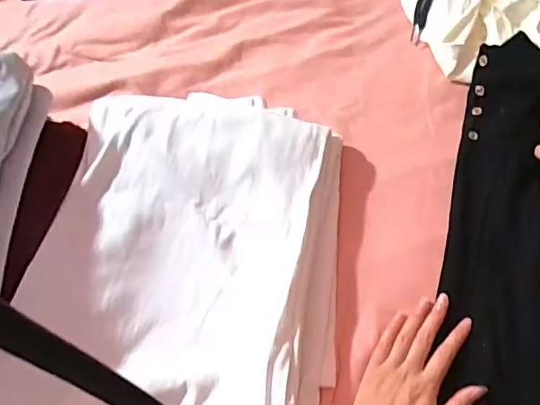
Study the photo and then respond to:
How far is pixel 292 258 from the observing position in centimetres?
50.3

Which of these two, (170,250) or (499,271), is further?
(170,250)

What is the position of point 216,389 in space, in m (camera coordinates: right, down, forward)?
(-0.050, 0.181, 0.481)

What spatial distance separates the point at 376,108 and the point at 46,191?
37.7 cm

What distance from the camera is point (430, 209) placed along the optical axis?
54.4 cm

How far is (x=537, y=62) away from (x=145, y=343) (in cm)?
54.0

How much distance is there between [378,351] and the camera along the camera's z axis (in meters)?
0.486

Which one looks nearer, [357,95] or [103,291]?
[103,291]

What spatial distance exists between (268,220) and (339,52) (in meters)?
0.275

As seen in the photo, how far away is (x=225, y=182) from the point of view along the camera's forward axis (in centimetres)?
55.1

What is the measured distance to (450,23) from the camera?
61.9 centimetres

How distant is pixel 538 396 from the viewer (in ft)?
1.406

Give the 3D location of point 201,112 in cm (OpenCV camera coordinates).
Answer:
(-7.1, -9.6, 58.3)

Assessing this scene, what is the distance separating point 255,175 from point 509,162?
0.913ft

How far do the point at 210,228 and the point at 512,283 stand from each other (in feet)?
1.038

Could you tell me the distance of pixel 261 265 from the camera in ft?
1.680

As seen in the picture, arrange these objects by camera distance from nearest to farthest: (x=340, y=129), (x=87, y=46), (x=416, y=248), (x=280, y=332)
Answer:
(x=280, y=332)
(x=416, y=248)
(x=340, y=129)
(x=87, y=46)

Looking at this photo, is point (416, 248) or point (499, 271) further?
point (416, 248)

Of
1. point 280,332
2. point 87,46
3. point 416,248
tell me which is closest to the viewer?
point 280,332

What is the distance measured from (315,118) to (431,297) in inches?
10.38

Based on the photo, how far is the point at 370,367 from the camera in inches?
19.09

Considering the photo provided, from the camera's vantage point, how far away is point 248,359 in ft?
1.592

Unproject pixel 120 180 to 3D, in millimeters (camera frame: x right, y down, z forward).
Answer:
(-150, -20, 558)
